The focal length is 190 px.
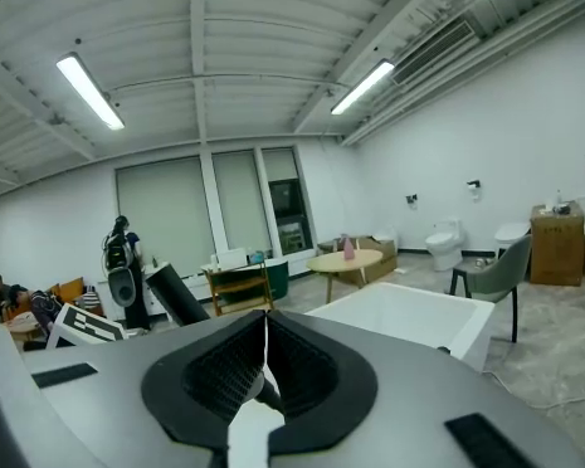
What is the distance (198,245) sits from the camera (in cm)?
287.8

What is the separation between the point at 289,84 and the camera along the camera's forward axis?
208.0cm

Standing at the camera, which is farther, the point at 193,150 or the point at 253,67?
the point at 193,150

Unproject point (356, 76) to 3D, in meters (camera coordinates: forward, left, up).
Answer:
(2.092, -0.942, 2.133)

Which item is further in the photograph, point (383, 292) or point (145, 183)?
point (145, 183)

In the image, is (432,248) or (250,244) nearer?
(432,248)

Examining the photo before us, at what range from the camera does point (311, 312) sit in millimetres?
1032

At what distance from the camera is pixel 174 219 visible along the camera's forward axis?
2.730 m

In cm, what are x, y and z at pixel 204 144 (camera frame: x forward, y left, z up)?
(282.1, 148.6, 153.4)

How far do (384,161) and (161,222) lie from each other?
4182 millimetres

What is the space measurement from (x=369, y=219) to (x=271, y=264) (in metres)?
2.458

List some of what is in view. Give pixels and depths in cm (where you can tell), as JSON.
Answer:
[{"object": "high ribbed ceiling", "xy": [249, 20]}, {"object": "toilet", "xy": [443, 239], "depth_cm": 222.3}]

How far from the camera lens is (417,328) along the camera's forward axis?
2.973 feet

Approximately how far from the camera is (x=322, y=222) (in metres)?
3.575

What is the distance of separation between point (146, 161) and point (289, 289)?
3164 mm

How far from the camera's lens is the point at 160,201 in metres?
2.640

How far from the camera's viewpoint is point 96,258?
2119mm

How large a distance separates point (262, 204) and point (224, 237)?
883 mm
